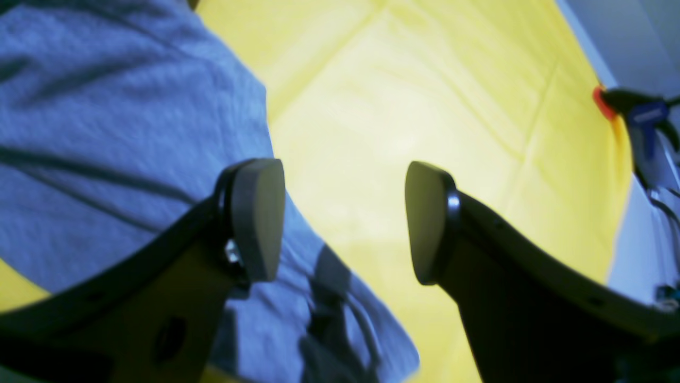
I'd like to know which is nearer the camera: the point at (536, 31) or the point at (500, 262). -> The point at (500, 262) is the nearer one.
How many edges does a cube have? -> Twelve edges
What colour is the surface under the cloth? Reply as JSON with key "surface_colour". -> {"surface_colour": "yellow"}
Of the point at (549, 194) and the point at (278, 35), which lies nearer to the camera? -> It looks like the point at (278, 35) is nearer.
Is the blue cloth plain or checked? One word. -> Plain
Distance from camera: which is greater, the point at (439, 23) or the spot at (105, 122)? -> The point at (439, 23) is further.
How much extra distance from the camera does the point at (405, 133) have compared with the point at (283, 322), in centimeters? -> Approximately 9 centimeters.
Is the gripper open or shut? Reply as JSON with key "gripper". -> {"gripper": "open"}
